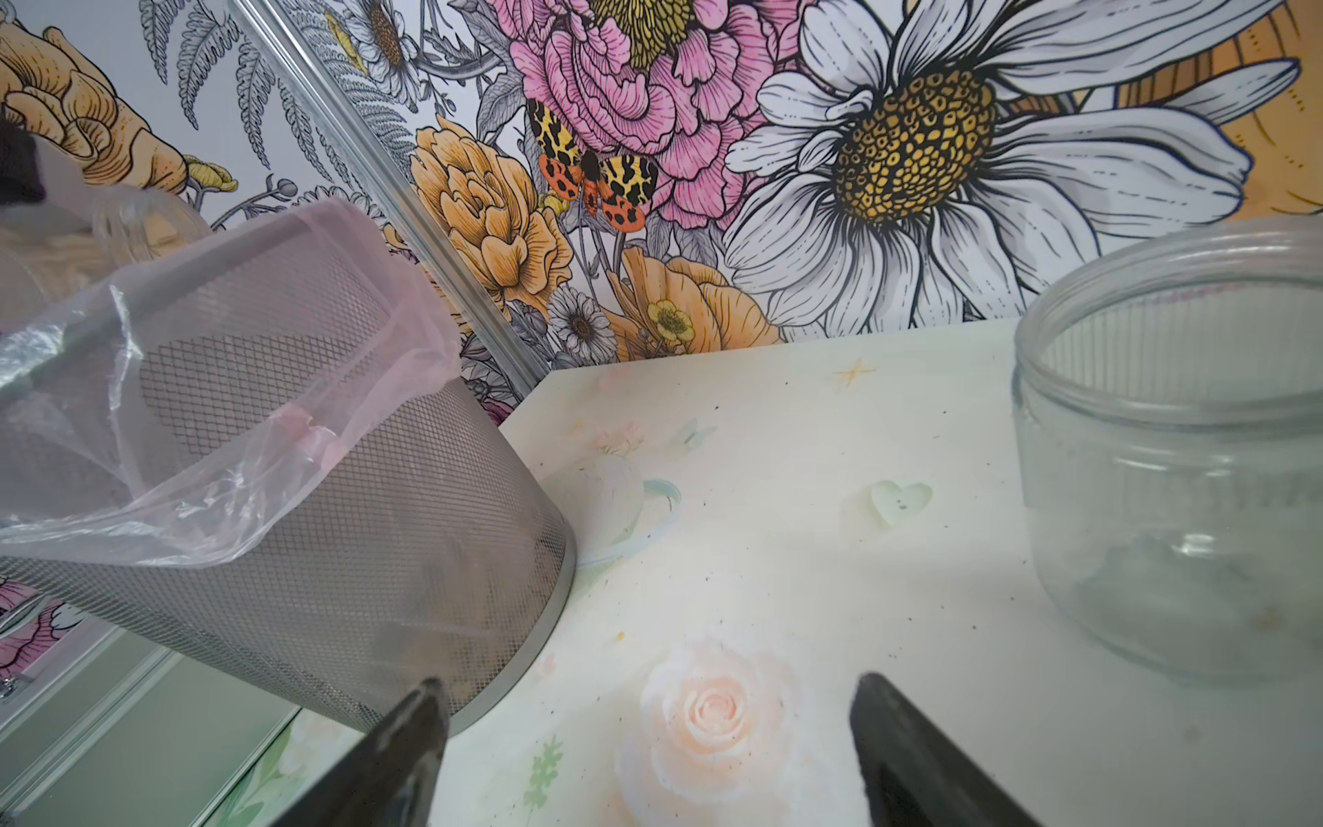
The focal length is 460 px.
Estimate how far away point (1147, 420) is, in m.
0.110
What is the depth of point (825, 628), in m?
0.250
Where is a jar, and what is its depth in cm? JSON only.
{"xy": [1196, 346], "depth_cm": 14.1}
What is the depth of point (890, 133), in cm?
31.7
